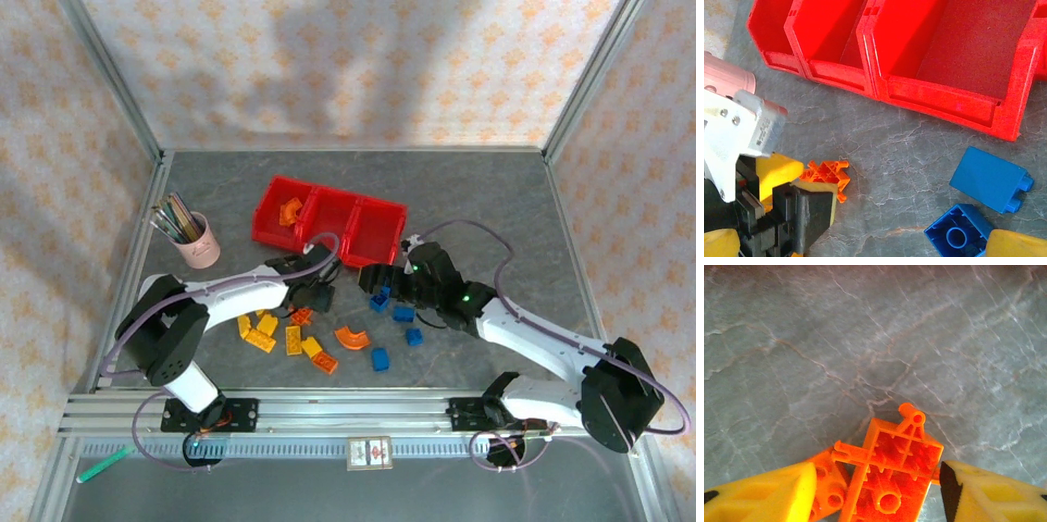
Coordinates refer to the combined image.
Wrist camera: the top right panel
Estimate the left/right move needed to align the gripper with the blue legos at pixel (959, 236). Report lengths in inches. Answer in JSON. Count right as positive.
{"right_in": 2.6}
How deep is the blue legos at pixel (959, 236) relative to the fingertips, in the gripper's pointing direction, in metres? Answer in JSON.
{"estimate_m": 0.054}
